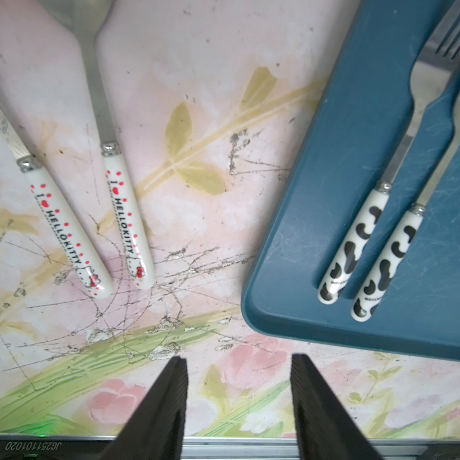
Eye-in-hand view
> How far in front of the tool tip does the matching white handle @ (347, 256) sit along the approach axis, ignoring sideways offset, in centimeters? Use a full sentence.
In the pointing direction, the distance still to close between the jaws and the matching white handle @ (347, 256) is 7.7 centimeters.
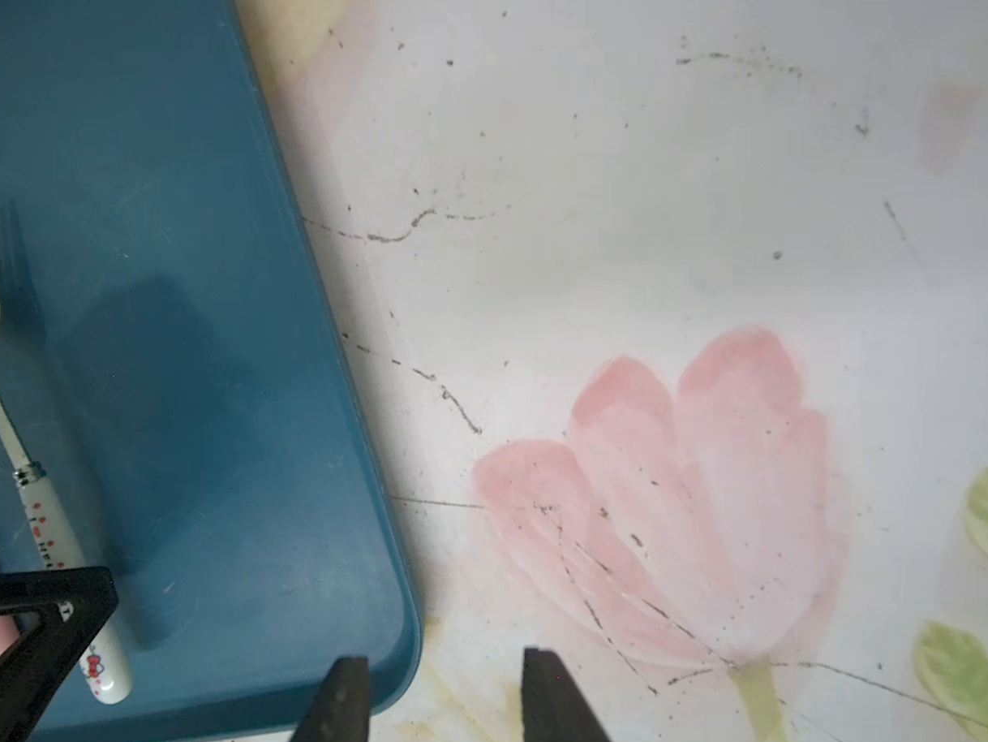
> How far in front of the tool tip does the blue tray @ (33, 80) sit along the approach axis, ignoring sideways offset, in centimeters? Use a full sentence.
In the pointing direction, the distance still to close between the jaws and the blue tray @ (33, 80) is 14.6 centimeters.
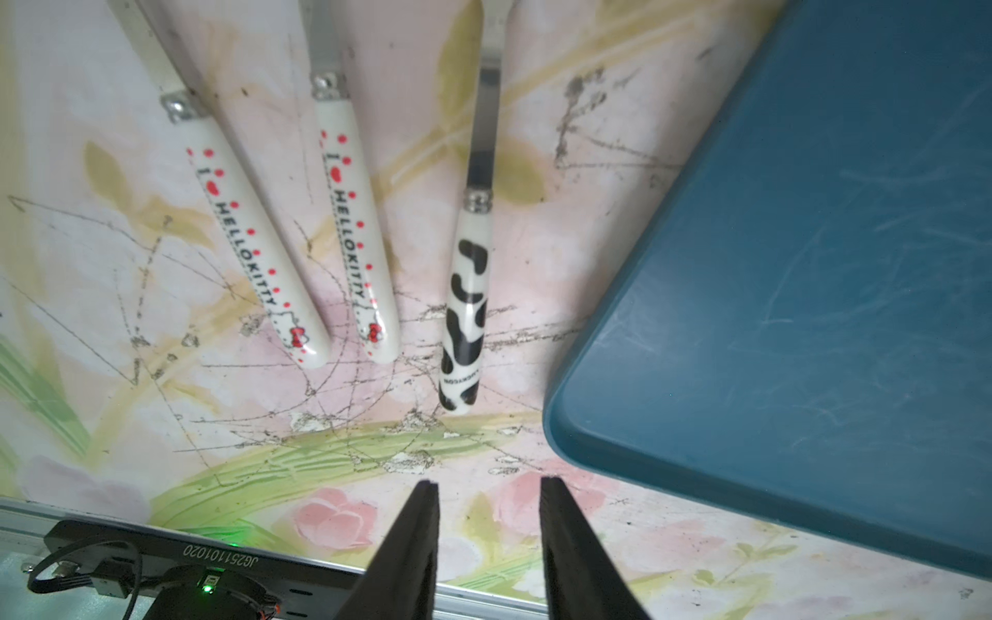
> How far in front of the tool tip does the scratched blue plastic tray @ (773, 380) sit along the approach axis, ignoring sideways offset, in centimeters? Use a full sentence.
In the pointing direction, the distance still to close between the jaws and the scratched blue plastic tray @ (773, 380) is 4.3 centimeters.
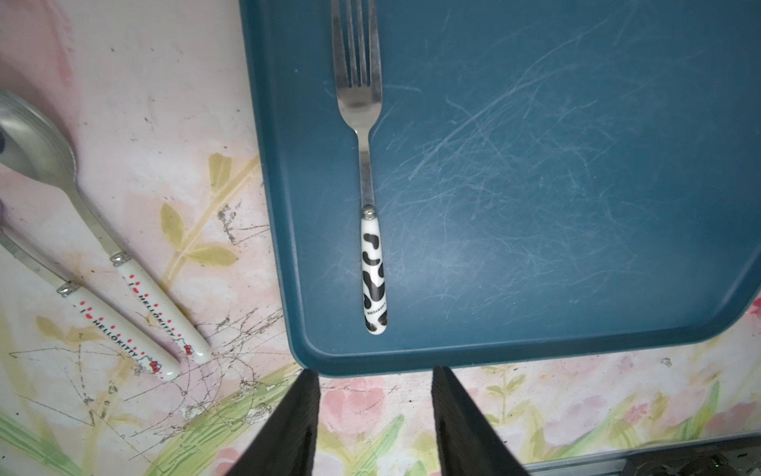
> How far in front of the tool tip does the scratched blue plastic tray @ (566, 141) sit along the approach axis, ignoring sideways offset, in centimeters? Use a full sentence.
In the pointing direction, the distance still to close between the jaws and the scratched blue plastic tray @ (566, 141) is 10.4 centimeters.
